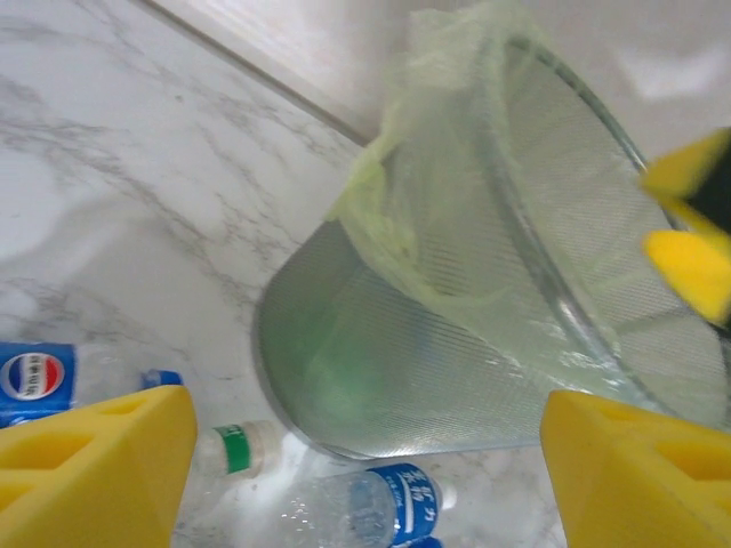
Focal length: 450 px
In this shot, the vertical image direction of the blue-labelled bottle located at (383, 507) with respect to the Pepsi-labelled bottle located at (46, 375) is down.
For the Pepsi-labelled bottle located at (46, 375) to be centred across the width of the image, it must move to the right.
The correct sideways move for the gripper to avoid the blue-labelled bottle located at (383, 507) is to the left.
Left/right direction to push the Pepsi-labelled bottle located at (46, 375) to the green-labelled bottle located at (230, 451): right.
